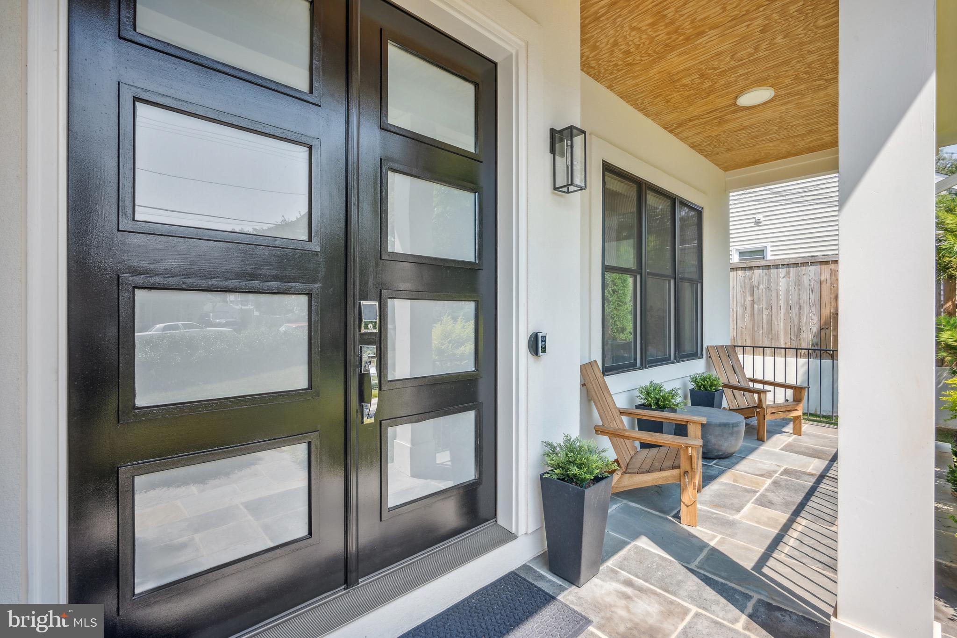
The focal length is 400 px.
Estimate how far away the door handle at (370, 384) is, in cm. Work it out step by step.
Edge pixels: (369, 344), (369, 423)
Physical size ≈ 32.2 cm
Apparent size = 423 - 344 = 79 px
Depth = focal length · physical size / apparent size = 400 · 32.2 / 79 = 163.0 cm
